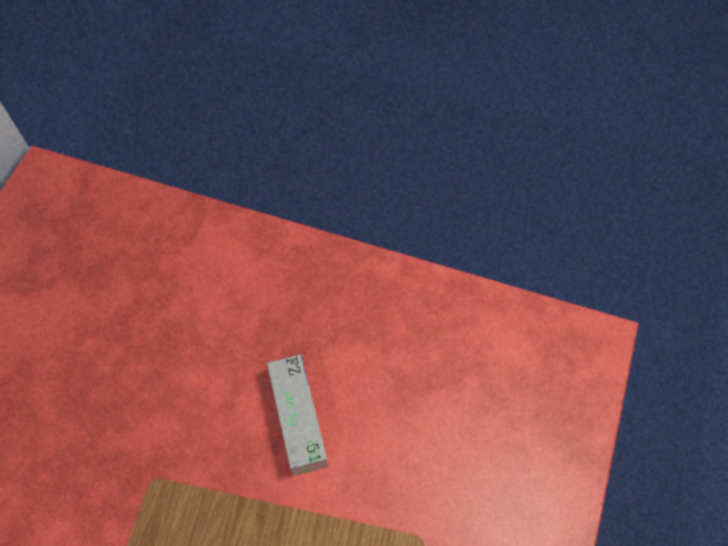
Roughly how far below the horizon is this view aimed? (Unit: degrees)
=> About 61°
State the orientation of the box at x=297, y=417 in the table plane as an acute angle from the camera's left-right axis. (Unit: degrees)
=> About 75°
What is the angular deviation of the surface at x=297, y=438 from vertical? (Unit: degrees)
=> About 90°
